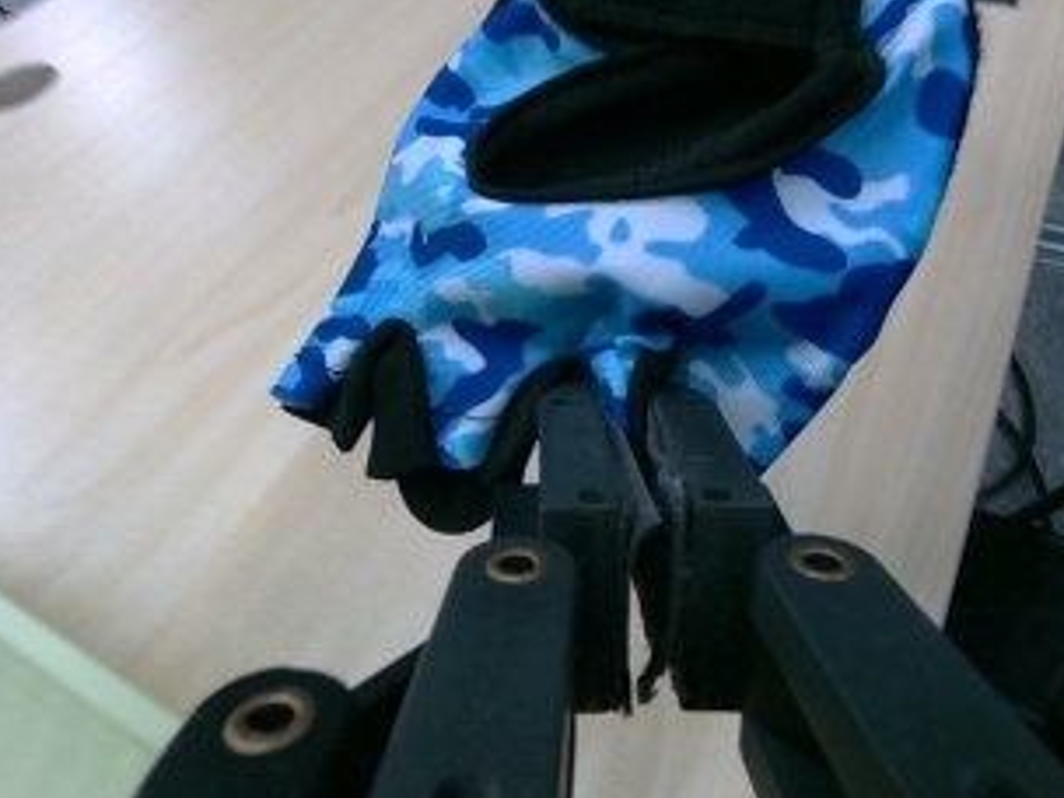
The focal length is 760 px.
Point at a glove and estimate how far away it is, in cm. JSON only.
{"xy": [670, 166], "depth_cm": 10.0}
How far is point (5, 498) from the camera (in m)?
0.247
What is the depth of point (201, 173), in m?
0.355
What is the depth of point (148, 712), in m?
0.196
